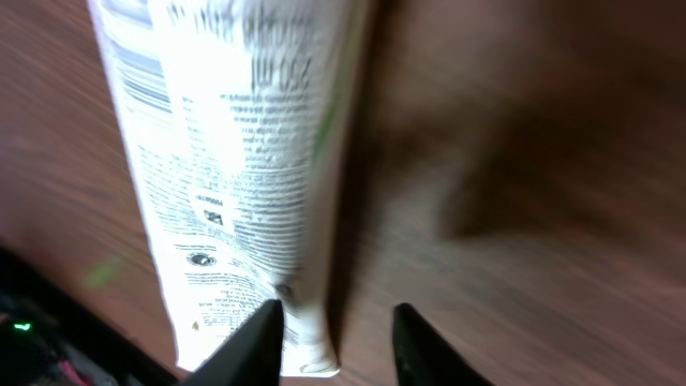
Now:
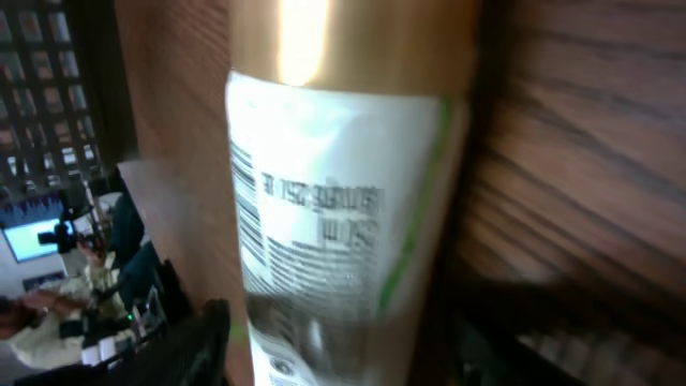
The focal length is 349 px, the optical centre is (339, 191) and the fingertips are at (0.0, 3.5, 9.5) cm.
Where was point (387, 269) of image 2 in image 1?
[321, 116]
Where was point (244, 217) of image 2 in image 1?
[137, 80]
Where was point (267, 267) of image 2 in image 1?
[182, 139]
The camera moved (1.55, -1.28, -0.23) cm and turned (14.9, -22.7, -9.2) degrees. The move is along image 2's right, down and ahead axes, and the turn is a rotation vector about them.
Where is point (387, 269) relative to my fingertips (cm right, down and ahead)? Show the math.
Same point in image 1: (321, 116)
Lens distortion: small
With the camera's turn undone = (321, 116) rotated by (-14.9, 22.7, 9.2) degrees = (469, 217)
Shift in x = 469 - 387 = 82 px
Pixels from centre = 469 - 339 = 130 px
Depth = (focal length * move right - pixels from centre * move ahead) / shift = (349 * 1.55 - 130 * (-0.23)) / 82 = (540.95 - (-29.9)) / 82 = 570.85 / 82 = 7.0 cm
Right of the camera = (x - centre x) * depth / focal length = (387 - 339) * 7.0 / 349 = 1.0 cm
Down from the camera = (y - centre y) * depth / focal length = (269 - 191) * 7.0 / 349 = 1.6 cm
From the fingertips = (right, down, depth) - fingertips = (1.0, 1.6, 7.0) - (0.0, 3.5, 9.5) = (1.0, -1.9, -2.5) cm
Would the fingertips close on that exact spot? no
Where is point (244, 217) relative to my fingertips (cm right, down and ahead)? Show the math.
Same point in image 1: (137, 80)
Lens distortion: small
With the camera's turn undone = (137, 80) rotated by (-14.9, 22.7, 9.2) degrees = (309, 167)
Shift in x = 309 - 244 = 65 px
Pixels from centre = 309 - 339 = -30 px
Depth = (focal length * move right - pixels from centre * move ahead) / shift = (349 * 1.55 - (-30) * (-0.23)) / 65 = (540.95 - 6.9) / 65 = 534.05 / 65 = 8.2 cm
Right of the camera = (x - centre x) * depth / focal length = (244 - 339) * 8.2 / 349 = -2.2 cm
Down from the camera = (y - centre y) * depth / focal length = (217 - 191) * 8.2 / 349 = 0.6 cm
From the fingertips = (right, down, depth) - fingertips = (-2.2, 0.6, 8.2) - (0.0, 3.5, 9.5) = (-2.2, -2.9, -1.3) cm
Would the fingertips close on that exact spot? no
